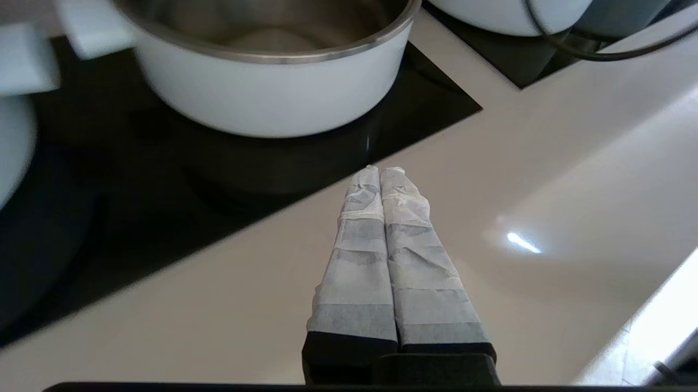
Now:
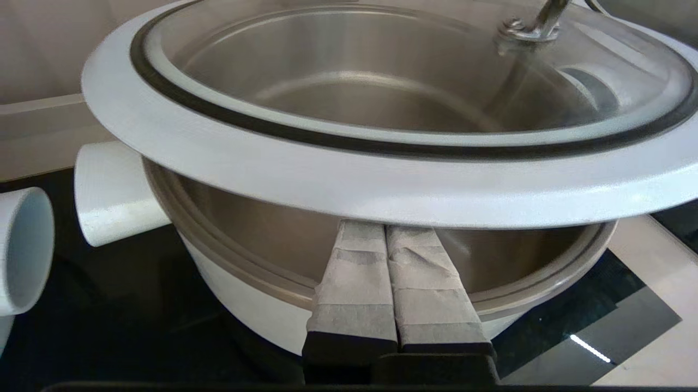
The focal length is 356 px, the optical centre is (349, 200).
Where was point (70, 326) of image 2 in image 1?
[74, 135]
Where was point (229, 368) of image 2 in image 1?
[188, 149]
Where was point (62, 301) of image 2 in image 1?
[64, 122]
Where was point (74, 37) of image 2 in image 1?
out of view
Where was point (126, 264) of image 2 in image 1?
[103, 100]
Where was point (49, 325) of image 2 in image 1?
[59, 135]
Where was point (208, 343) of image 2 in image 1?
[171, 138]
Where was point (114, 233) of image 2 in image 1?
[96, 51]
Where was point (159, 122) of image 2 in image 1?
out of view
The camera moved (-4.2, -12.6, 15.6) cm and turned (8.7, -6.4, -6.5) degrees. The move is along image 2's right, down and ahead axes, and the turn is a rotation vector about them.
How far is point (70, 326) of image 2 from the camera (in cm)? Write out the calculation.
Same point in image 1: (74, 135)
Lens distortion: small
With the camera's turn undone = (74, 135) rotated by (-8.7, 6.4, 6.5) degrees = (143, 167)
Parallax in y = 167 − 326 = -159 px
Pixels from centre = 167 − 200 = -33 px
Depth = (focal length × move down − pixels from centre × move ahead) ÷ parallax = (356 × (-12.6) − (-33) × 15.6) ÷ (-159) = (-4485.6 − (-514.8)) ÷ (-159) = -3970.8 ÷ (-159) = 25.0 cm
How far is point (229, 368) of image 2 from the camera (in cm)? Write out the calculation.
Same point in image 1: (188, 149)
Lens distortion: small
With the camera's turn undone = (188, 149) rotated by (-8.7, 6.4, 6.5) degrees = (239, 190)
Parallax in y = 190 − 368 = -178 px
Pixels from centre = 190 − 200 = -10 px
Depth = (focal length × move down − pixels from centre × move ahead) ÷ parallax = (356 × (-12.6) − (-10) × 15.6) ÷ (-178) = (-4485.6 − (-156)) ÷ (-178) = -4329.6 ÷ (-178) = 24.3 cm
